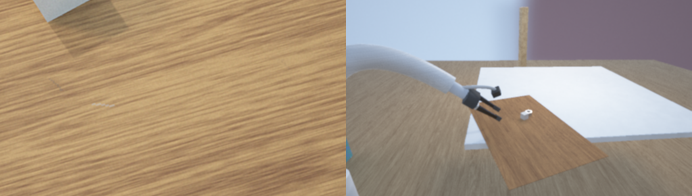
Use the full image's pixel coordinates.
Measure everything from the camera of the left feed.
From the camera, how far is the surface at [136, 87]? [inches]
I'd say 6.8 inches.
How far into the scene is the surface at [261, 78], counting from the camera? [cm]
The depth is 16.9 centimeters.
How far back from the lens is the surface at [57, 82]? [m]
0.177 meters or so.
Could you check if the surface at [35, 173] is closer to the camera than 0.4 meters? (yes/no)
yes
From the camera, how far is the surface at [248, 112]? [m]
About 0.163 meters.
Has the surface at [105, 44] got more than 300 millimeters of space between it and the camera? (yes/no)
no
